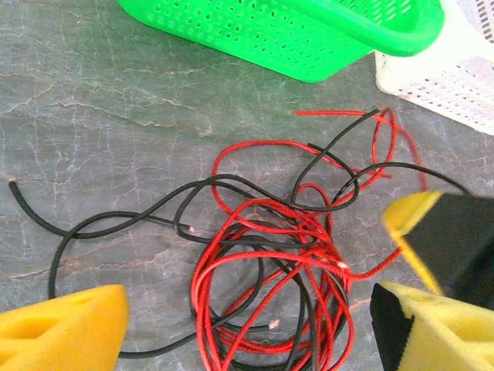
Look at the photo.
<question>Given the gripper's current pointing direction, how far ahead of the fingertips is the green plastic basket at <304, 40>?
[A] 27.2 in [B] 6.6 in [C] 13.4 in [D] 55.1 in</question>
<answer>B</answer>
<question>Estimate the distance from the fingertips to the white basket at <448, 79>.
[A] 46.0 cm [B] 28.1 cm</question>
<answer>B</answer>
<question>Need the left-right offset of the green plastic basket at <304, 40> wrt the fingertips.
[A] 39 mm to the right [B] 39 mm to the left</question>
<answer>A</answer>
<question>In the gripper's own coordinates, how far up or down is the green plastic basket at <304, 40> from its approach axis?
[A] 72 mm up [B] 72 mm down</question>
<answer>A</answer>
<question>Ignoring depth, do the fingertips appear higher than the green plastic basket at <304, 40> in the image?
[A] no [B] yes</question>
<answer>A</answer>
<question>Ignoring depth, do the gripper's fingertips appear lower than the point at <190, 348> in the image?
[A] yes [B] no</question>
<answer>B</answer>
